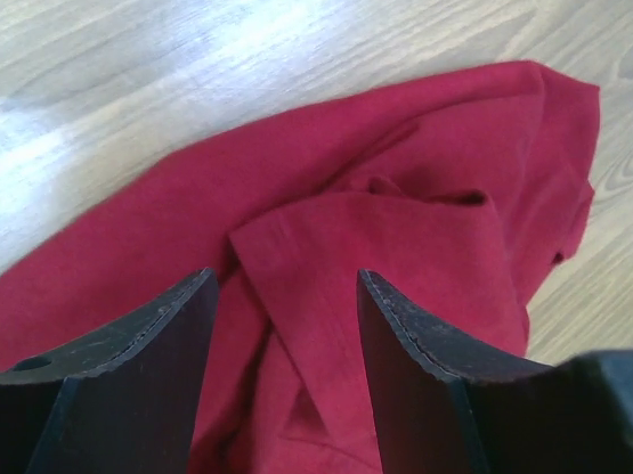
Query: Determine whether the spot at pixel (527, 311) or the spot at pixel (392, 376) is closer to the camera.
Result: The spot at pixel (392, 376)
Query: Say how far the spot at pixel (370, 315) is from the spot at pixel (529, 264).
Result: About 17.7 cm
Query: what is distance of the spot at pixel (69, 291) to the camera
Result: About 17.0 cm
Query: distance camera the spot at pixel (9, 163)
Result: About 16.3 cm
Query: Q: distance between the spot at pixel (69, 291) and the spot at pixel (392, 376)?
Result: About 13.4 cm
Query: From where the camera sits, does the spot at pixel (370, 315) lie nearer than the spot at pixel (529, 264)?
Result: Yes
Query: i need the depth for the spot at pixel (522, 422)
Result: About 4.8 cm
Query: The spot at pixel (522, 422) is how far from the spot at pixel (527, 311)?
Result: About 28.9 cm
